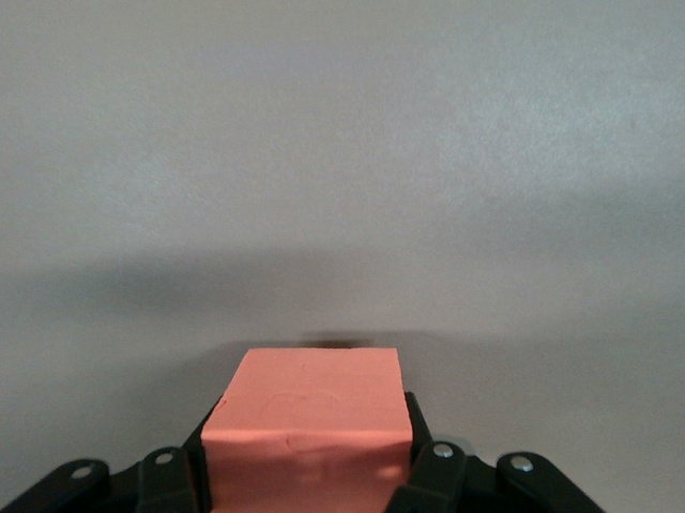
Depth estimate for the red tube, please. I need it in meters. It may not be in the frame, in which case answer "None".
None
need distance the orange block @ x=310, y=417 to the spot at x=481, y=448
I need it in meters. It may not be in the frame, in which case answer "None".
0.122 m
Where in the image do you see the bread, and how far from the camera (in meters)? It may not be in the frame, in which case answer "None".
None
